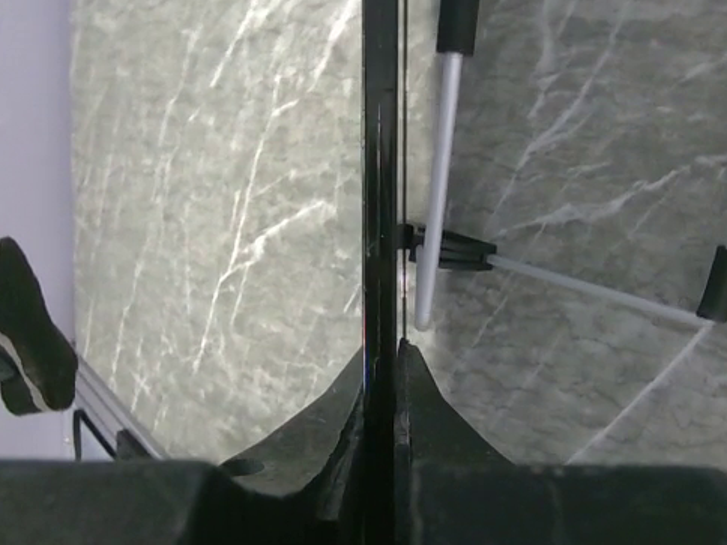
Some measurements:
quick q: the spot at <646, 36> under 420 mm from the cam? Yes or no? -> Yes
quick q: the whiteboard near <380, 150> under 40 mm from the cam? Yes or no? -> No
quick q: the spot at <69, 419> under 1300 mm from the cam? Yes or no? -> Yes
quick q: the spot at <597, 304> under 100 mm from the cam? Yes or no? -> No
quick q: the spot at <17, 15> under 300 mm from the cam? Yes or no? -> No
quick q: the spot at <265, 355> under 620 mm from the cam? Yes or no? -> Yes
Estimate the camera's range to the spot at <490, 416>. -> 298 mm
